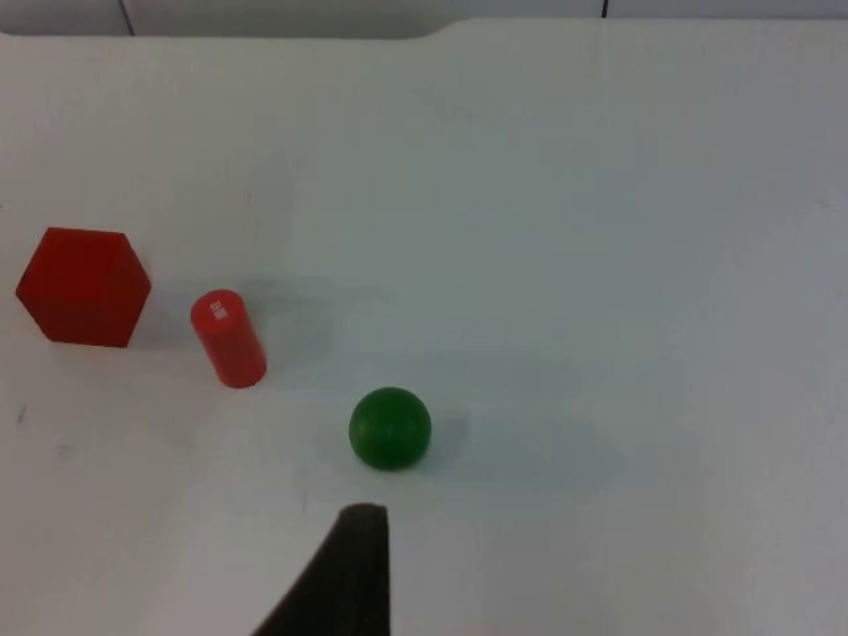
The green ball is roughly 1.7 inches across.
The z-distance from the camera to the green ball is 16.2 inches.
The red cube has a depth from the camera of 17.8 inches.
